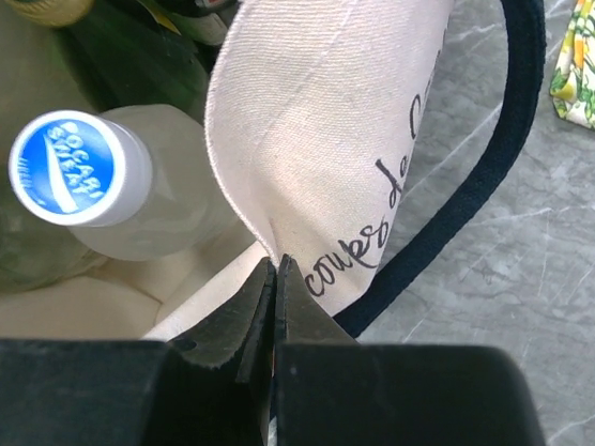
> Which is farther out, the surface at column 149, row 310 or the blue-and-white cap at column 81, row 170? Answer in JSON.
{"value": "surface at column 149, row 310"}
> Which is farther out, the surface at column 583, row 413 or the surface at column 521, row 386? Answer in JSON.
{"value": "surface at column 583, row 413"}
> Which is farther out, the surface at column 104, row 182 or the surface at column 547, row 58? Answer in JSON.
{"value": "surface at column 547, row 58"}
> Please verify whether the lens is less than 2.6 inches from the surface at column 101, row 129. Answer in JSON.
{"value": false}
